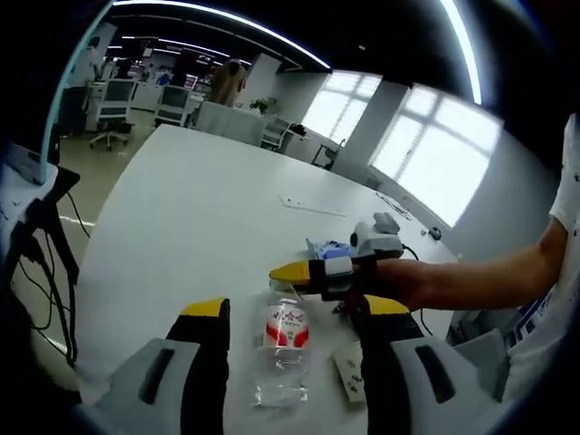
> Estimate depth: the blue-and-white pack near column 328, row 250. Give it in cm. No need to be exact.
Approx. 43cm.
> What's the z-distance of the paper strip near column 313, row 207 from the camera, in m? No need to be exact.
Approx. 0.63m.
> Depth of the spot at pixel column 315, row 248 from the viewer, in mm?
Approx. 390mm.
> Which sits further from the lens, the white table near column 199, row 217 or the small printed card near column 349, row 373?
The white table.
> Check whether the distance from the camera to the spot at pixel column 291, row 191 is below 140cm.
Yes.
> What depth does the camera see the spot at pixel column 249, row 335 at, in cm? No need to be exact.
Approx. 20cm.
